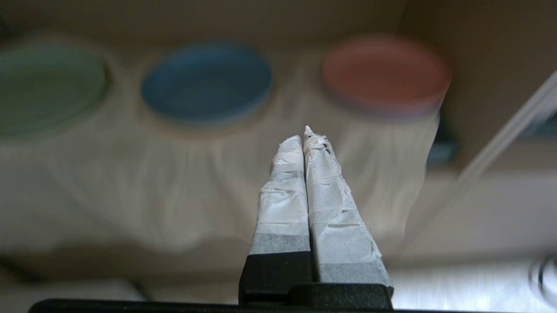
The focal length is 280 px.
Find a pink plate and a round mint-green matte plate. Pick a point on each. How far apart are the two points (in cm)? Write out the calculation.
Pink plate: at (385, 73), depth ~ 47.5 cm
Round mint-green matte plate: at (53, 77), depth ~ 43.7 cm
Offset across the image ~ 54.0 cm
Depth offset = 47.5 - 43.7 = 3.8 cm
Straight-line distance = sqrt(offset across the image**2 + depth offset**2) = sqrt(54.0**2 + 3.8**2) = 54.1 cm
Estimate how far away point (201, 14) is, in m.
0.533
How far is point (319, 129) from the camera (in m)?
0.393
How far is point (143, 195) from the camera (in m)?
0.381
